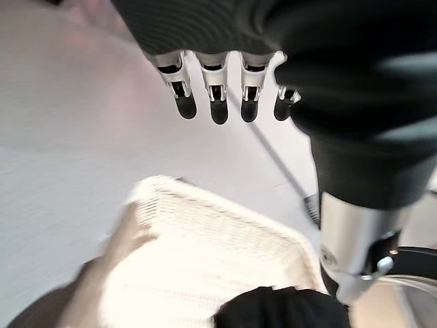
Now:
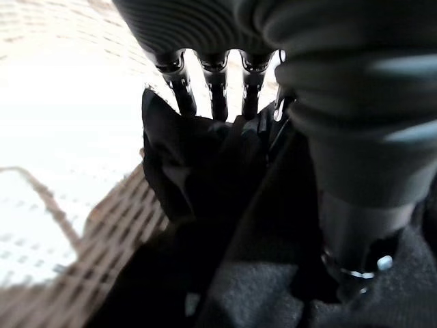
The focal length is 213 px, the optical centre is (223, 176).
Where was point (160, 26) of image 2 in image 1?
on the gripper
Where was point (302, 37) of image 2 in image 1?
on the gripper
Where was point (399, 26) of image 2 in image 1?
on the gripper
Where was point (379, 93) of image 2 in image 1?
on the gripper
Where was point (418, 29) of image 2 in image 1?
on the gripper
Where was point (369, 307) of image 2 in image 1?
out of view
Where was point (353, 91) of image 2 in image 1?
on the gripper
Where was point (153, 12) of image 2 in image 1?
on the gripper
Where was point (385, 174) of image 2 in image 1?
on the gripper
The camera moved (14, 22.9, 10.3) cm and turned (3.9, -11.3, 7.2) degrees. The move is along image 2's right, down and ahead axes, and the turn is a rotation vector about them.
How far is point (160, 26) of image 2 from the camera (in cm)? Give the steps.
Match in image 1: it moves with the camera, so can't triangulate
Depth by eye ≈ 7.6 cm
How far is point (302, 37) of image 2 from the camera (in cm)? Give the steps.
Match in image 1: it moves with the camera, so can't triangulate
Depth by eye ≈ 5.2 cm
